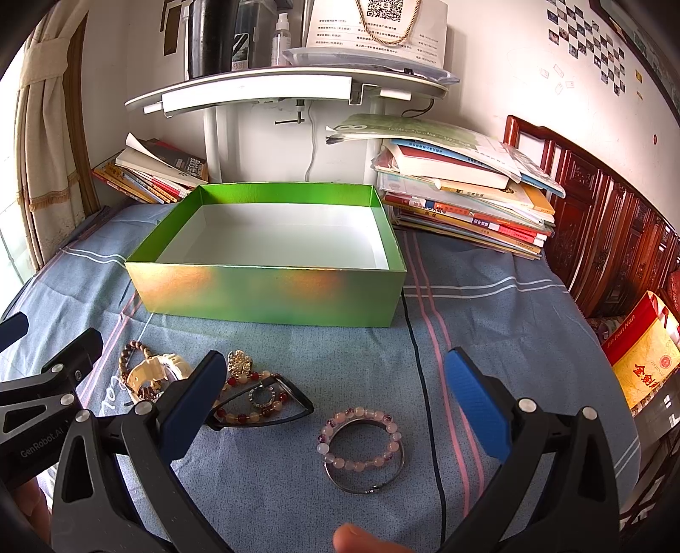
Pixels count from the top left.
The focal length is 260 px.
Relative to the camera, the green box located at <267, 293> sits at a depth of 22.6 cm.
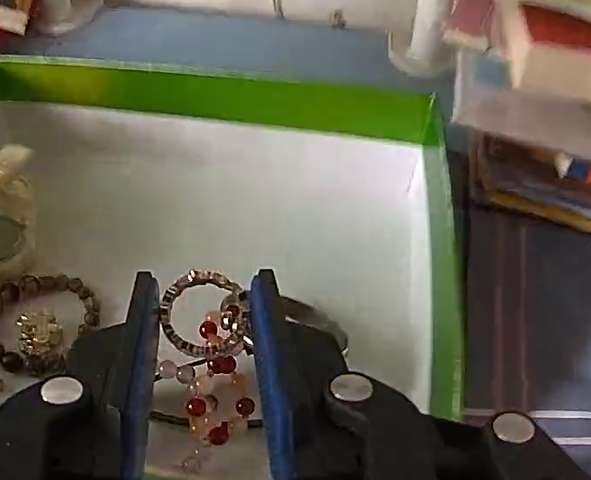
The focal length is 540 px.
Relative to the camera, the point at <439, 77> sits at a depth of 41.4 cm.
